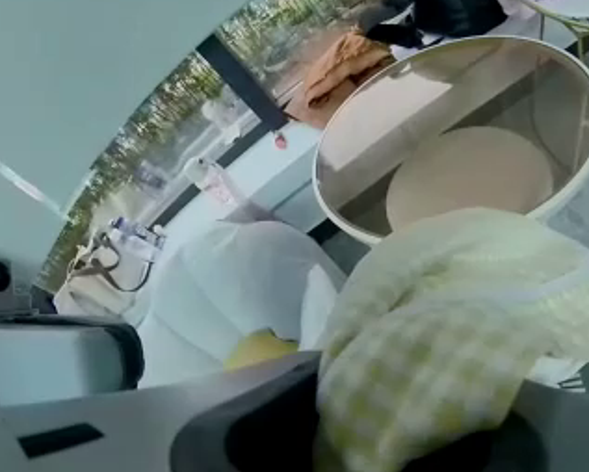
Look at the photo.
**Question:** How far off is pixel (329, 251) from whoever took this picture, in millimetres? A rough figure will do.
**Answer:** Around 1141 mm

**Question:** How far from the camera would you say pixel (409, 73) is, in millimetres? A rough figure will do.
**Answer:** Around 668 mm

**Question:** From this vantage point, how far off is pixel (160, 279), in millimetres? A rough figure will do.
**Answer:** Around 951 mm

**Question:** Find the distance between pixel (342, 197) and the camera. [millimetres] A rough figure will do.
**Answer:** Around 578 mm

